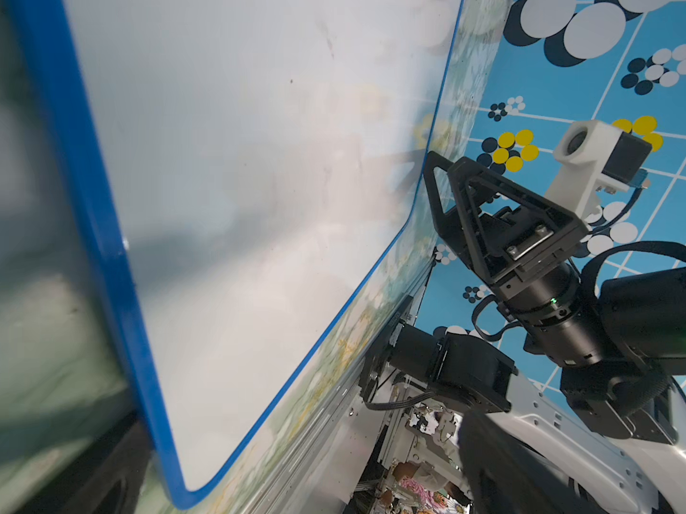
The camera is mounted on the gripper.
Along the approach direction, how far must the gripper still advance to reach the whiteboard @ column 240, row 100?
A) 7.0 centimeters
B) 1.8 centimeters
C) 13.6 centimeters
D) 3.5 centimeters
D) 3.5 centimeters
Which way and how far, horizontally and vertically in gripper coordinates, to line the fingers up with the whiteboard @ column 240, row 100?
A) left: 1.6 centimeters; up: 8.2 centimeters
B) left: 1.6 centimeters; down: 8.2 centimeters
A) left: 1.6 centimeters; up: 8.2 centimeters
